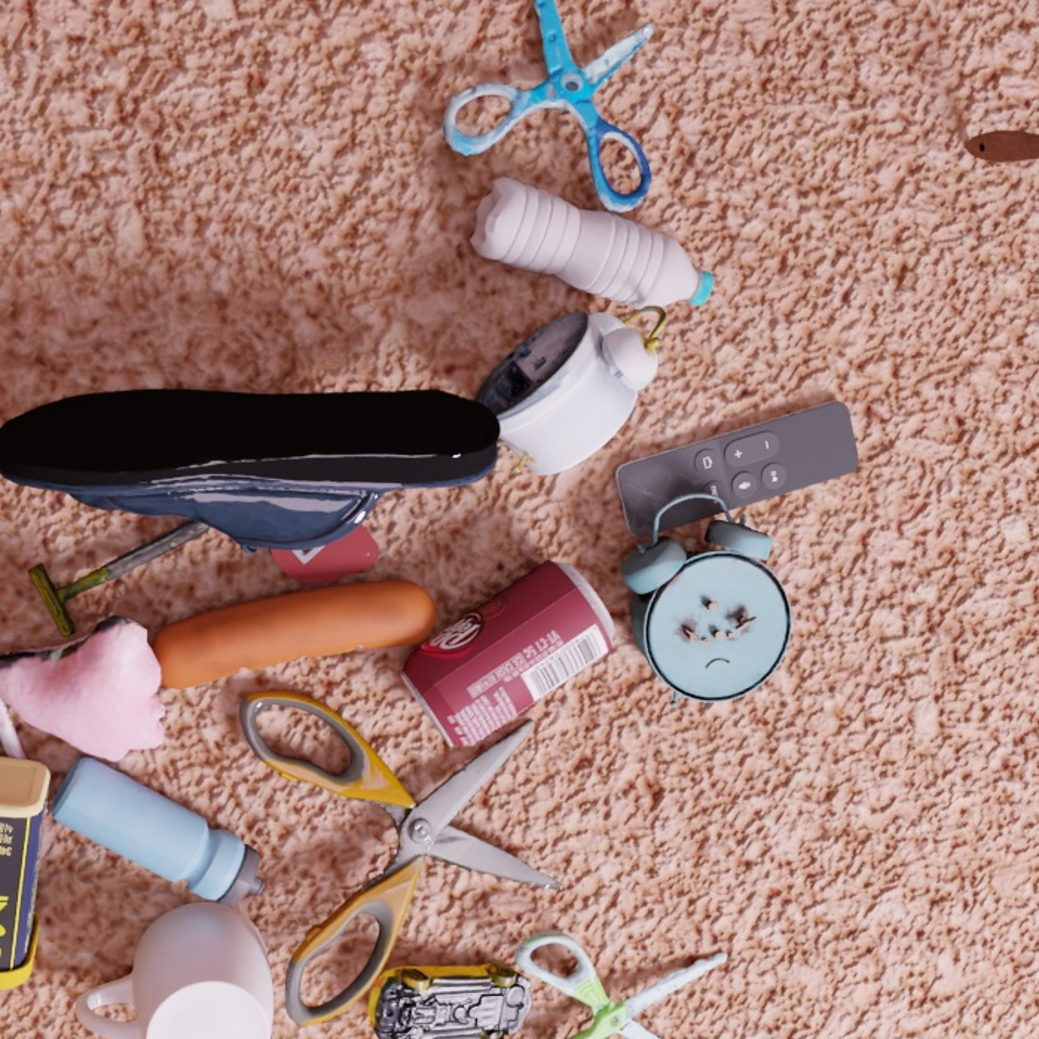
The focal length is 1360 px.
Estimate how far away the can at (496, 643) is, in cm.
77.7
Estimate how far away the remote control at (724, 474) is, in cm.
80.8
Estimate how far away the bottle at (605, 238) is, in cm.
75.9
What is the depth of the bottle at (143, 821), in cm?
78.2
